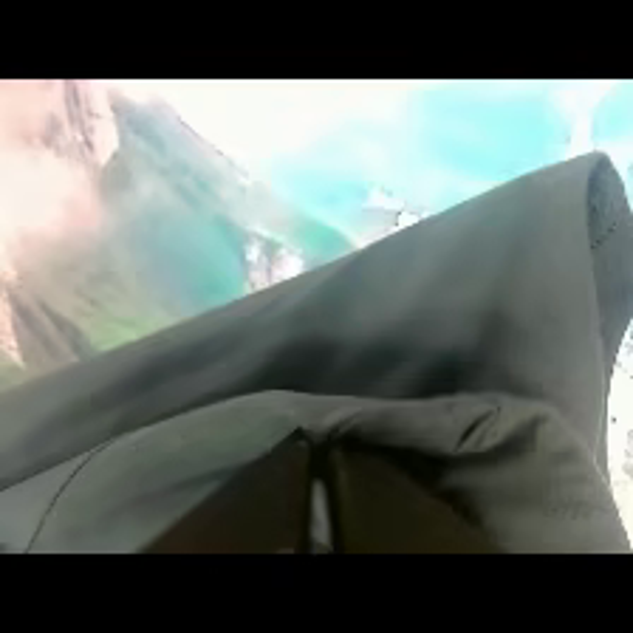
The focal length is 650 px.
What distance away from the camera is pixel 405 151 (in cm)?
24.6

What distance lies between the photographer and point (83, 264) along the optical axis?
0.29m

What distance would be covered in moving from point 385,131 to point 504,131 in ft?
0.14

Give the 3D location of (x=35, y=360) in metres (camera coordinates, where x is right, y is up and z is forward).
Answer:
(-0.108, -0.004, 0.293)

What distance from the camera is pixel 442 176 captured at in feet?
0.80

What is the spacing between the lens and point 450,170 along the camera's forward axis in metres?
0.24

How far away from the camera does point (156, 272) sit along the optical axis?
10.89 inches

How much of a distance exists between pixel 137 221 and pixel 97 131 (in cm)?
4.4

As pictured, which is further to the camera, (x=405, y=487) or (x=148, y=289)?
(x=148, y=289)

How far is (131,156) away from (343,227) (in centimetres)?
9.8

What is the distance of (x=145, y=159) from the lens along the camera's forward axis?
27.6 centimetres

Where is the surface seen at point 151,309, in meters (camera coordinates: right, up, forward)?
(-0.053, 0.018, 0.278)

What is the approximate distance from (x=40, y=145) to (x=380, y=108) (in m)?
0.15

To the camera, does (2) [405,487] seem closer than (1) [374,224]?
Yes

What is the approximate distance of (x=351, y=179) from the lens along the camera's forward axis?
252 millimetres

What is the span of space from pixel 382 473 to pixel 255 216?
158mm

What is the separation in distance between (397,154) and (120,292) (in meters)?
0.13

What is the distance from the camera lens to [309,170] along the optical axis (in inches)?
10.11

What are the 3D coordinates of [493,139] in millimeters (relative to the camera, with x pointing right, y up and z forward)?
(80, 77, 237)

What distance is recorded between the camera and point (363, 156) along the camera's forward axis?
0.25 metres
